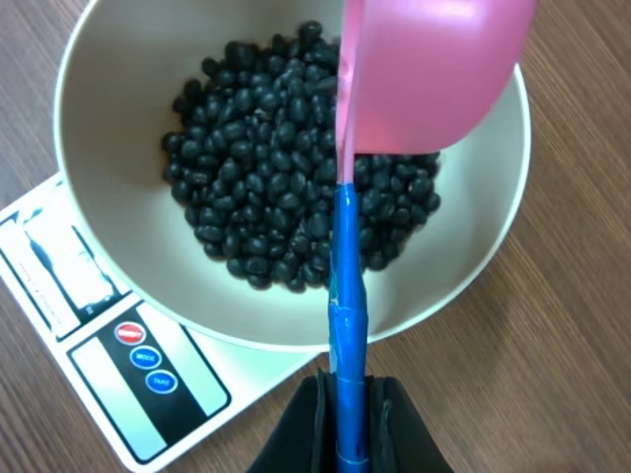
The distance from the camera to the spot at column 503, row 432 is 24.0 cm.
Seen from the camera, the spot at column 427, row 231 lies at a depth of 20.4 cm.
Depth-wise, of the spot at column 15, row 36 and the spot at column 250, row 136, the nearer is the spot at column 250, row 136.
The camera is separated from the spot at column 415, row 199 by 20.6 cm.
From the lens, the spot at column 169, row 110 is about 20.9 cm away.
